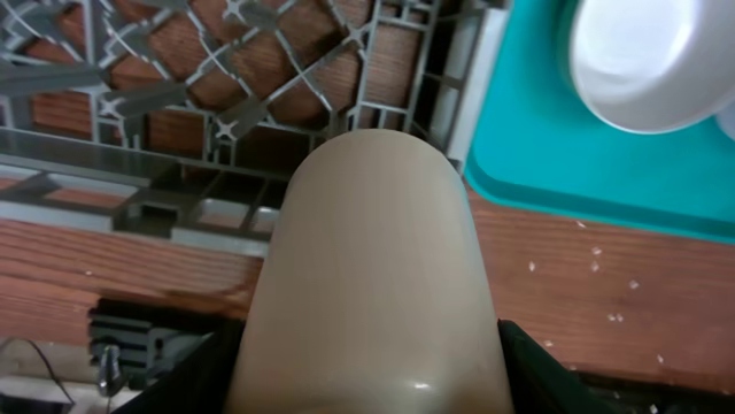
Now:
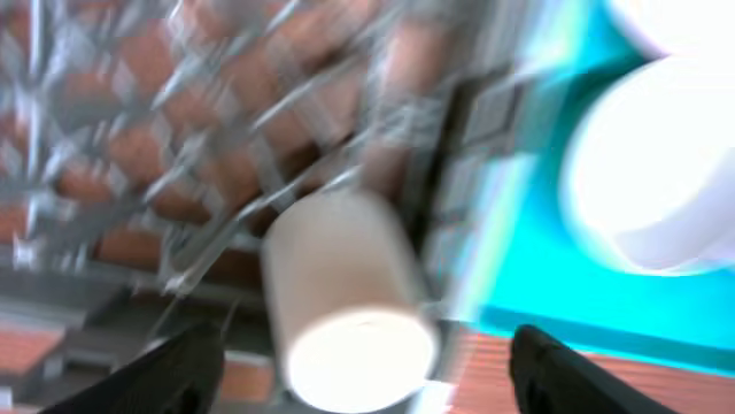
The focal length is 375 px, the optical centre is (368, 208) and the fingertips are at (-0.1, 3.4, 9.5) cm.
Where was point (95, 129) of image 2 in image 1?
[140, 25]
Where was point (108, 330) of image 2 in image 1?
[170, 191]
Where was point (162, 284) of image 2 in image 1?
[206, 164]
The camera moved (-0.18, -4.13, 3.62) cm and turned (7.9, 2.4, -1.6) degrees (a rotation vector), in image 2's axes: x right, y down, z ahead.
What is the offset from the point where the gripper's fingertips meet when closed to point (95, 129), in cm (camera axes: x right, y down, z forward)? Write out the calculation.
Same point in image 1: (140, 25)
Lens distortion: small
With the camera's turn undone = (140, 25) rotated by (-7.9, -2.4, 1.6) degrees = (136, 75)
Disparity in y = 75 - 129 = -54 px
Pixels from centre = 75 - 208 = -133 px
Depth = (focal length × move down - pixels from centre × move ahead) / disparity = (375 × (-4.13) - (-133) × 3.62) / (-54) = (-1548.75 - (-481.46)) / (-54) = -1067.29 / (-54) = 19.8 cm
Right of the camera ≈ -14.6 cm
Down from the camera ≈ -4.2 cm
From the fingertips = (right, down, depth) - fingertips = (-14.6, -4.2, 19.8) - (-0.1, 3.4, 9.5) = (-14.5, -7.6, 10.3) cm
Is that point where the fingertips would close? no
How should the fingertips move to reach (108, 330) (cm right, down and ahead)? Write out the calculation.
Same point in image 1: (170, 191)
Lens distortion: small
With the camera's turn undone = (170, 191) rotated by (-7.9, -2.4, 1.6) degrees = (149, 237)
Disparity in y = 237 - 330 = -93 px
Pixels from centre = 237 - 208 = 29 px
Depth = (focal length × move down - pixels from centre × move ahead) / disparity = (375 × (-4.13) - 29 × 3.62) / (-93) = (-1548.75 - 104.98) / (-93) = -1653.73 / (-93) = 17.8 cm
Right of the camera ≈ -12.5 cm
Down from the camera ≈ 5.9 cm
From the fingertips = (right, down, depth) - fingertips = (-12.5, 5.9, 17.8) - (-0.1, 3.4, 9.5) = (-12.4, 2.5, 8.3) cm
Is that point where the fingertips would close? no
